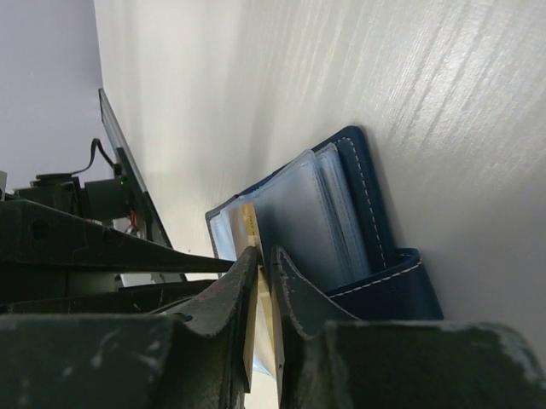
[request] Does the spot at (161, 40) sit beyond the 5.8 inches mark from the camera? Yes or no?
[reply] Yes.
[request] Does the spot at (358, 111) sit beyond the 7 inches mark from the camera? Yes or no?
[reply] No.
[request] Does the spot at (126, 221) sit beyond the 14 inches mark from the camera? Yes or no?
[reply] Yes.
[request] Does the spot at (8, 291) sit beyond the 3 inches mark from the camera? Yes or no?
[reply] Yes.
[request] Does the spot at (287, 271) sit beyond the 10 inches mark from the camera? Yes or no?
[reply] No.
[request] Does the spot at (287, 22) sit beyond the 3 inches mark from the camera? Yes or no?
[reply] Yes.
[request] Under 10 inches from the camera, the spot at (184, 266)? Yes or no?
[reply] Yes.
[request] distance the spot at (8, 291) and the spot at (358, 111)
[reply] 5 inches.
